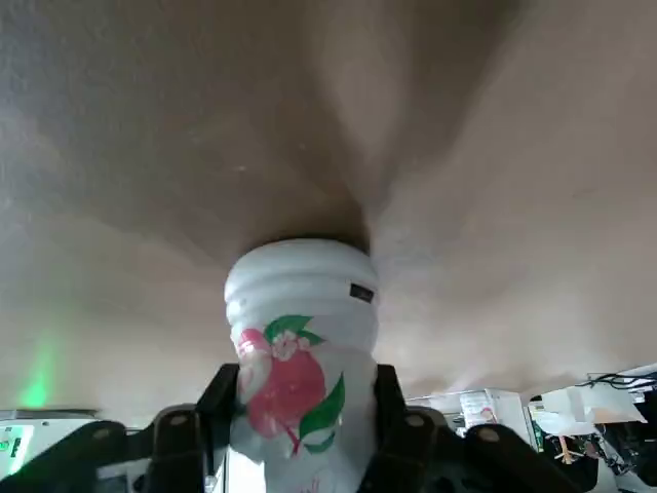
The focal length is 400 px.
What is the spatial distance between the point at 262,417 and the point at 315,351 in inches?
0.98

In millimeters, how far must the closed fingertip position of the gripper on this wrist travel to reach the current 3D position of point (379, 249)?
59

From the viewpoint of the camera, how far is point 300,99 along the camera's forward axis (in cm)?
8.9

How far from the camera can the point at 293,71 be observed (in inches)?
3.24

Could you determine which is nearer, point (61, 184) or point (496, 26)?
point (496, 26)

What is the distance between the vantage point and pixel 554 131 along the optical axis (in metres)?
0.10

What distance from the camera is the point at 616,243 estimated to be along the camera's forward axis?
17.4 centimetres

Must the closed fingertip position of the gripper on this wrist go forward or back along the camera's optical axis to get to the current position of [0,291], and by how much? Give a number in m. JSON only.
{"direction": "forward", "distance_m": 0.019}

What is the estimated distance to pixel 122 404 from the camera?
59.5 cm

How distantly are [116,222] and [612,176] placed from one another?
0.16 m

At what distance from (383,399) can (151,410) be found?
0.74 meters

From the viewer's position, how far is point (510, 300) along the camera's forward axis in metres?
0.24

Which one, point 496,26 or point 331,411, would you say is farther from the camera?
point 331,411

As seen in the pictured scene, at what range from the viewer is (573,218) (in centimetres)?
15.0

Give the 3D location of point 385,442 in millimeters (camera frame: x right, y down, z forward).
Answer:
(13, 46, 96)

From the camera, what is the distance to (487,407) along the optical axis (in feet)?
2.51

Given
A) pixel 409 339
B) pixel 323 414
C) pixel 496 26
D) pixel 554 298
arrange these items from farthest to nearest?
pixel 409 339, pixel 554 298, pixel 323 414, pixel 496 26

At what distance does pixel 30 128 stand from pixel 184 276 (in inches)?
3.60

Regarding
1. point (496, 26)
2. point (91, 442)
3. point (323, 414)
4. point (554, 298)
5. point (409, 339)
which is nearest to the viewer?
point (496, 26)

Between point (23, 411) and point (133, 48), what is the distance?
74.2 centimetres

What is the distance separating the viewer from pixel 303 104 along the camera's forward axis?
0.297 ft

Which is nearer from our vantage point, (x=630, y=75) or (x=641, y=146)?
(x=630, y=75)

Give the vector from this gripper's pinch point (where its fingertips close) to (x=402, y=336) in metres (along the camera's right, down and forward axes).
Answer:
(0.064, 0.014, 0.150)

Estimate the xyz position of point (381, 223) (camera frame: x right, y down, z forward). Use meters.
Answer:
(0.018, -0.010, 0.143)

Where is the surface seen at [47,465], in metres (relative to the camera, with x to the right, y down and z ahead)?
(-0.063, 0.048, 0.088)

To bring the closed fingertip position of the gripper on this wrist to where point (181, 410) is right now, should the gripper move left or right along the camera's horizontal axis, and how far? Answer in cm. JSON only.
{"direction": "left", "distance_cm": 3.3}
